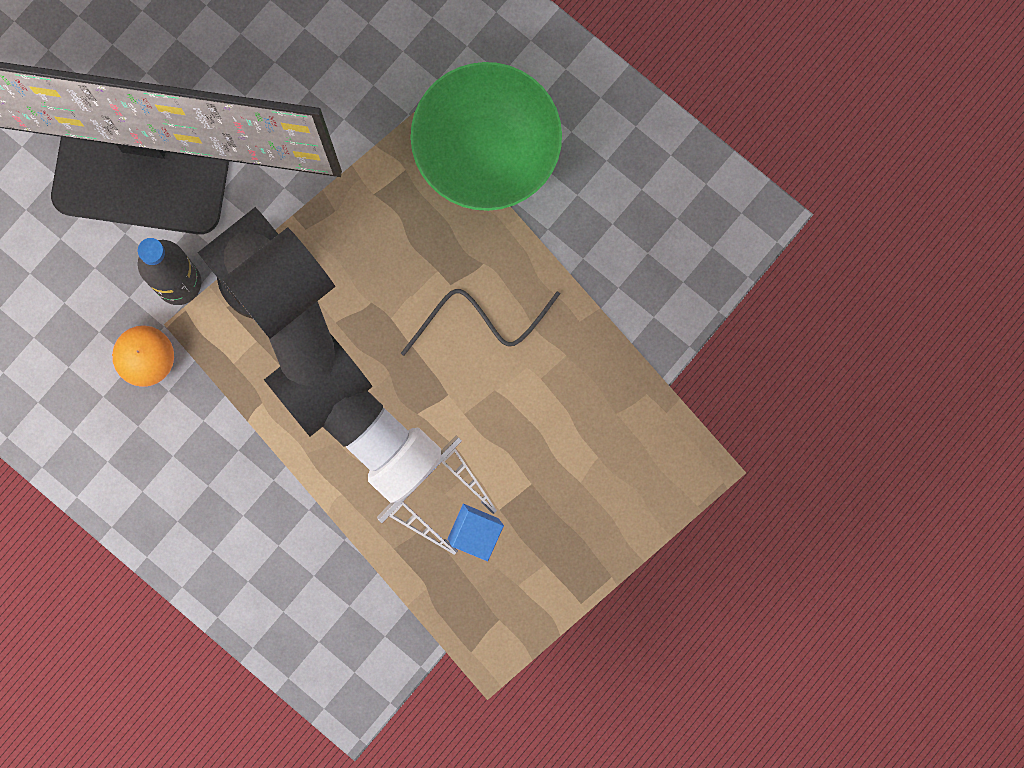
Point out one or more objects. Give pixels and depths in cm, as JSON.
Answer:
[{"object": "monitor", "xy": [156, 144], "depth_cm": 282.8}]

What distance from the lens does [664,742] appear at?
3.478m

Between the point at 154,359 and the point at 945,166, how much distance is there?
1369 millimetres

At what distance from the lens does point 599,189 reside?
116.84 inches

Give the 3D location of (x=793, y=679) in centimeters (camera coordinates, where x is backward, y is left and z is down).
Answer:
(-349.0, -42.9, 45.0)

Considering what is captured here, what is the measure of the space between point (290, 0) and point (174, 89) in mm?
497

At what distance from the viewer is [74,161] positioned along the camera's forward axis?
2.961 meters

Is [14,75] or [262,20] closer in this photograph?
[14,75]

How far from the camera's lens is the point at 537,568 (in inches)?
114.45

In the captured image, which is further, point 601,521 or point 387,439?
point 601,521

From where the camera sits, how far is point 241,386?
9.629ft

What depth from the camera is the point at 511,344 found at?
293.6 centimetres

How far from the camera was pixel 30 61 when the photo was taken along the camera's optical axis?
298.7cm

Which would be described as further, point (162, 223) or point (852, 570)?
point (852, 570)

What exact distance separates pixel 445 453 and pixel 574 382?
409 millimetres

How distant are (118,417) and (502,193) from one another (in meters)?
0.569

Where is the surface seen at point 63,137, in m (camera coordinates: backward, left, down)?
(-2.965, 0.580, -0.319)

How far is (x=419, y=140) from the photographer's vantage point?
2927mm
